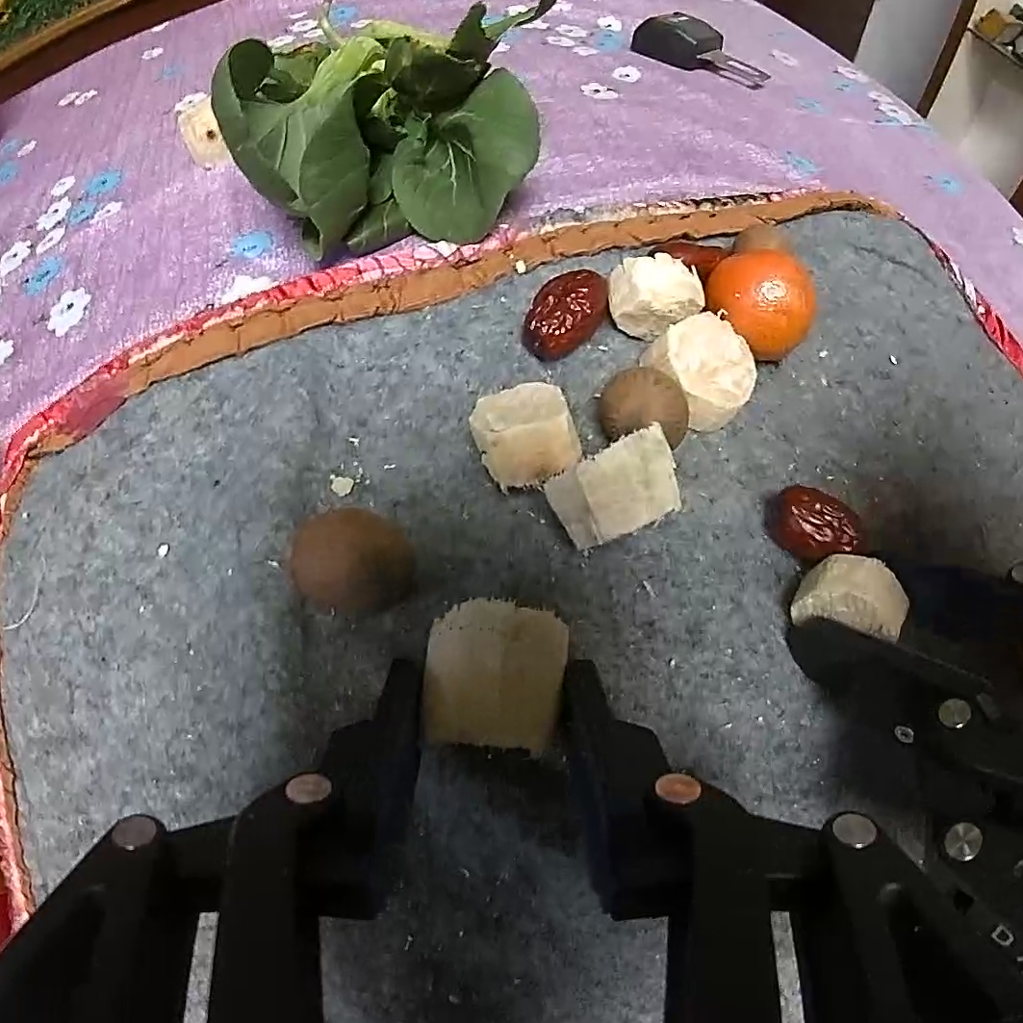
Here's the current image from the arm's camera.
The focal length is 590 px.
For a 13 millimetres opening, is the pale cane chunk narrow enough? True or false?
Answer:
False
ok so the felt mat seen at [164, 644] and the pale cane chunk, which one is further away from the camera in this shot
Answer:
The felt mat
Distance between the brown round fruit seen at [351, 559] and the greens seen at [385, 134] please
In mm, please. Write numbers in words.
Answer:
One hundred fifty-seven millimetres
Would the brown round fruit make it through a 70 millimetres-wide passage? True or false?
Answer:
True
